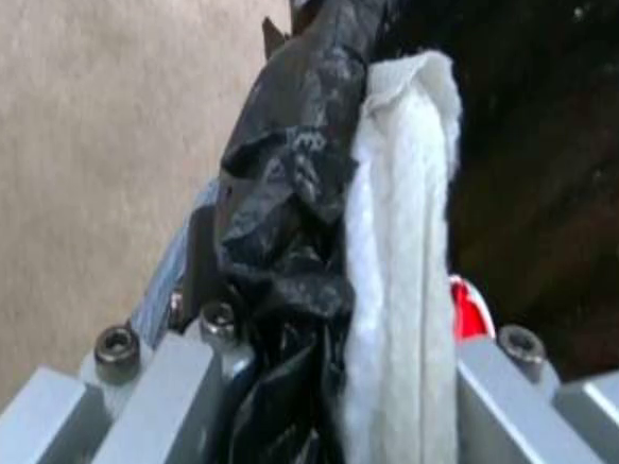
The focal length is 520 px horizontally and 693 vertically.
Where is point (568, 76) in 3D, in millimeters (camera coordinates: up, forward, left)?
(42, 202, -93)

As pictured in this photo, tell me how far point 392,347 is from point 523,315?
0.550 ft

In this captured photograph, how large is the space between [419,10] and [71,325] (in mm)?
450

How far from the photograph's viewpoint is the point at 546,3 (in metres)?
0.181

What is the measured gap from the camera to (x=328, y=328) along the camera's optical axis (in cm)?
9.7

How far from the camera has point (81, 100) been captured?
597 millimetres

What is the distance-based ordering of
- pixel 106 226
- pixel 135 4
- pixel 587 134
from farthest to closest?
pixel 135 4
pixel 106 226
pixel 587 134

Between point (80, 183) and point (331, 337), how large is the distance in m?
0.532

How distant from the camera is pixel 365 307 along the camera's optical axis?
0.323ft

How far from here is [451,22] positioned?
0.175 m

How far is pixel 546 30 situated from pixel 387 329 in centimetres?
13.0

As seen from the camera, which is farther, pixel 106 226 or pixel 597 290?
pixel 106 226

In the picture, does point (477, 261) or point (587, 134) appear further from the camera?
point (477, 261)

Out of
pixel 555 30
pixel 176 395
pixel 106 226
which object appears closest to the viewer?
pixel 176 395

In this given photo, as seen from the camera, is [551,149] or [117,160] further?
[117,160]

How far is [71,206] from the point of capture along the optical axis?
21.33 inches

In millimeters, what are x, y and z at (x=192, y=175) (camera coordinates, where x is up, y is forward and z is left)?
(54, 651, 150)

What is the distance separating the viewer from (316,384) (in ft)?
0.319

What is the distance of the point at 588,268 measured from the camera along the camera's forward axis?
22.8 centimetres

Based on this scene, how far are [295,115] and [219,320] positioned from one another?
0.034 meters

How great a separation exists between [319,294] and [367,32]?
1.77 inches

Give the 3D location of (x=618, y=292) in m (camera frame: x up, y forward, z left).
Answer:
(-0.018, 0.226, -0.120)

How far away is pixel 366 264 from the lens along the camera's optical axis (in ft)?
0.329
